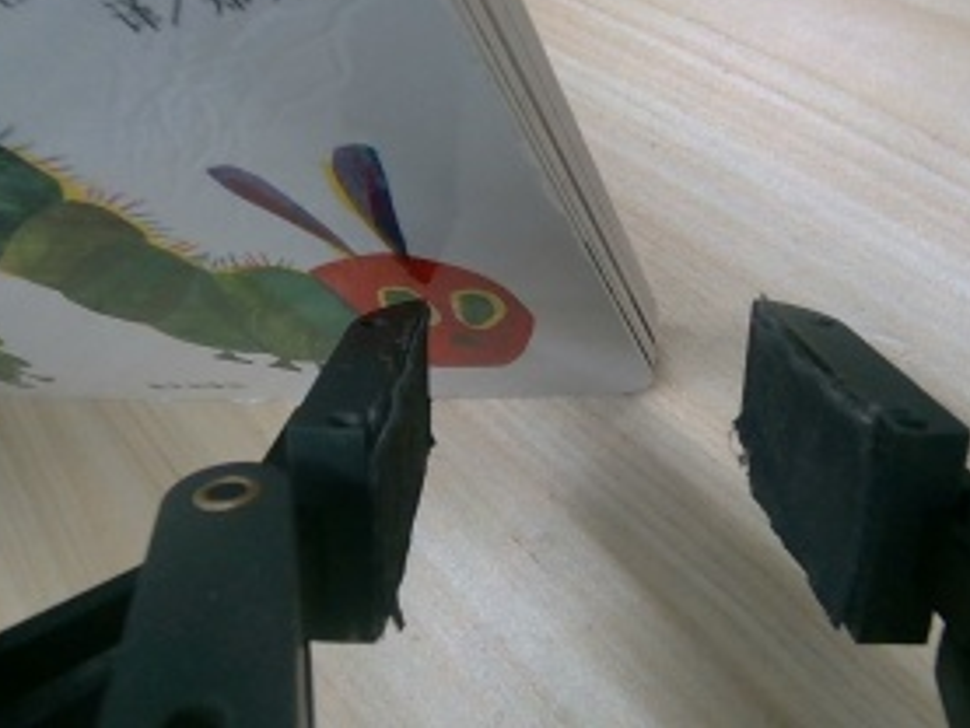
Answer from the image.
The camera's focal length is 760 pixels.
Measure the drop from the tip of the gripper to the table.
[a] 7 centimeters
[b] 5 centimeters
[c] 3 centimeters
[c]
